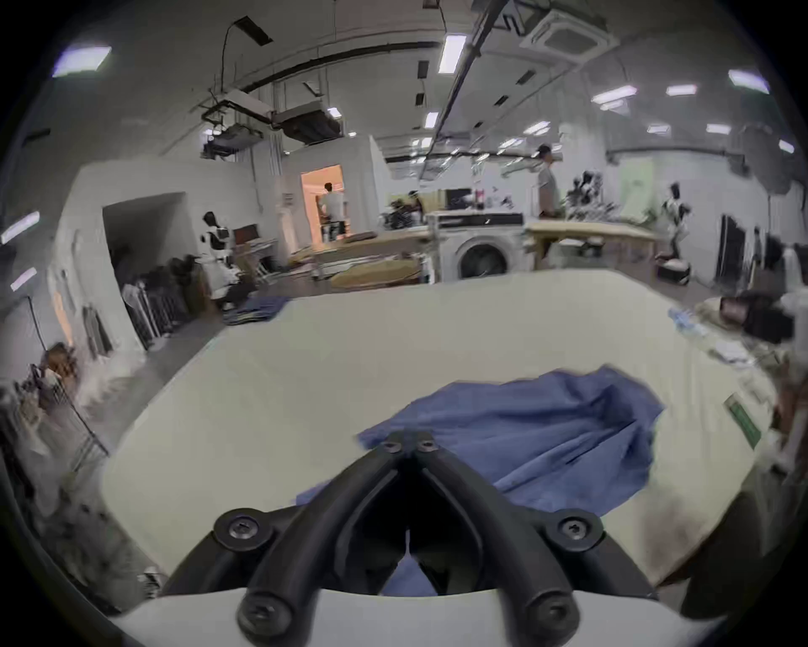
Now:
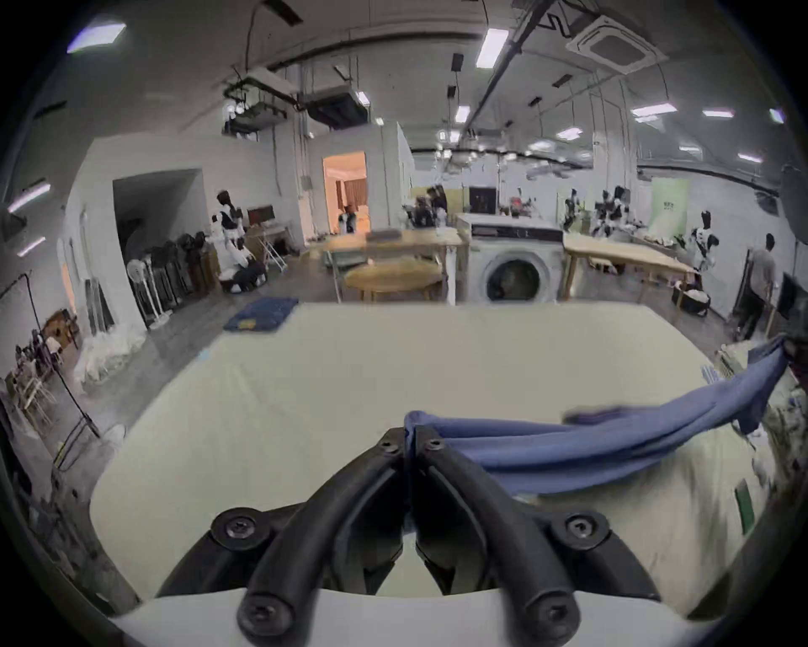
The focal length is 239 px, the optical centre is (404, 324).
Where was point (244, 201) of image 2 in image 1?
[229, 222]
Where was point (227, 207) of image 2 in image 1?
[214, 228]
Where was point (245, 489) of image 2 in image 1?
[249, 422]
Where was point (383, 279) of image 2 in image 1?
[366, 277]
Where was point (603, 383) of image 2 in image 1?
[559, 323]
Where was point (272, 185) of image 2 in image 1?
[254, 204]
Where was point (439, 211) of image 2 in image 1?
[414, 213]
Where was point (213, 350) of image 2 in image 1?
[214, 343]
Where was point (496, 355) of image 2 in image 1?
[459, 313]
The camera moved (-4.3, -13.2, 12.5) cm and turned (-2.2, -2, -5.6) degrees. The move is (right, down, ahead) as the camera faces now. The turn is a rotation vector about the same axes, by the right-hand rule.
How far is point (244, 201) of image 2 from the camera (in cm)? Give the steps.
Match in image 1: (229, 222)
Lens distortion: too large to triangulate
Depth ≈ 393.7 cm
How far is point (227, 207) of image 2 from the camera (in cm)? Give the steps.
Match in image 1: (214, 228)
Lens distortion: too large to triangulate
Depth ≈ 248.8 cm
